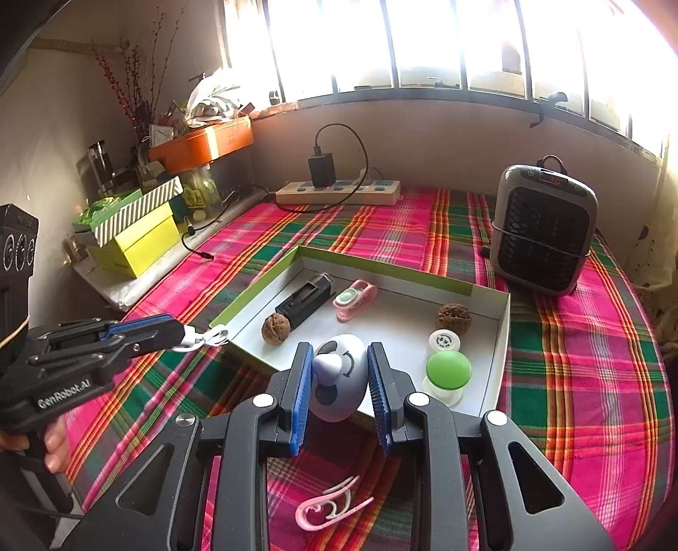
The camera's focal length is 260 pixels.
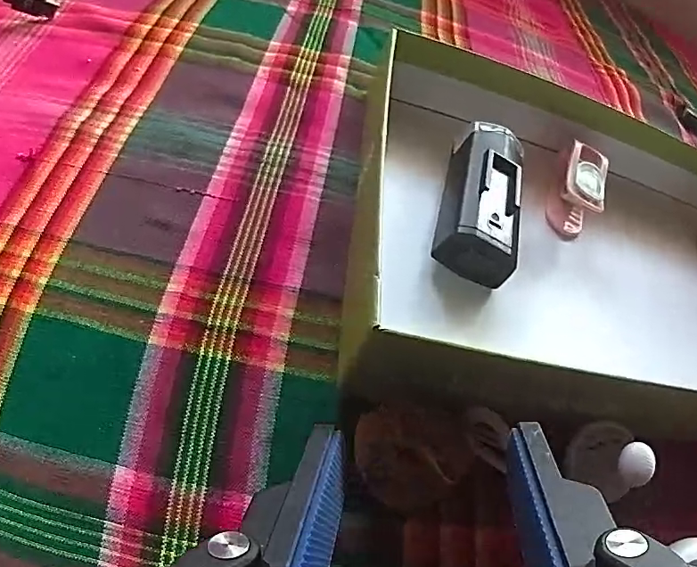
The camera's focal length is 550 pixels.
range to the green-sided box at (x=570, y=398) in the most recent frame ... 5 inches
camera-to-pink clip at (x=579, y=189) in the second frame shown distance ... 8 inches
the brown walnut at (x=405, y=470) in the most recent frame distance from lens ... 5 inches
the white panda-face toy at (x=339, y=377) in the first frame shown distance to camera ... 4 inches
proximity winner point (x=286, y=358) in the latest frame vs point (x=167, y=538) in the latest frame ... Point (x=167, y=538) in the latest frame
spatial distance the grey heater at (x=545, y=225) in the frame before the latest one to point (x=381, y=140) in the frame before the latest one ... 16 inches
